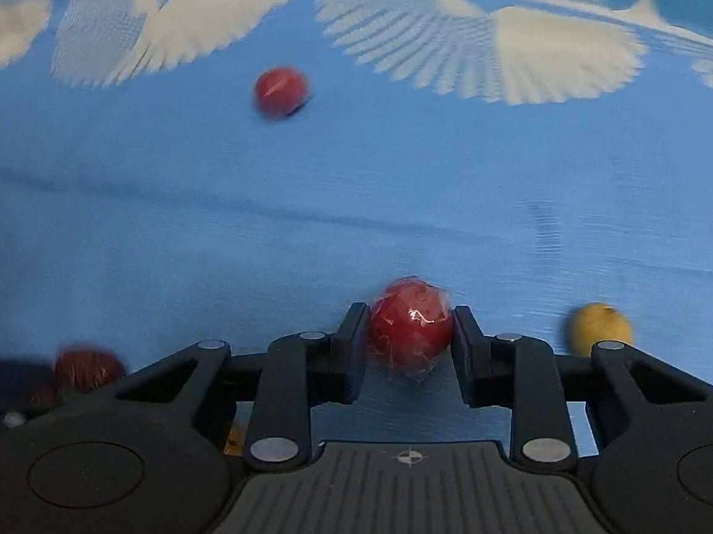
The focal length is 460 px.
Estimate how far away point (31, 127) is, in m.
0.257
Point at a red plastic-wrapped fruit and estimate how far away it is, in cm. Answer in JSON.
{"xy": [410, 330], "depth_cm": 12.8}
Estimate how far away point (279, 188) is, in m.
0.219
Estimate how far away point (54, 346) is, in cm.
15.3
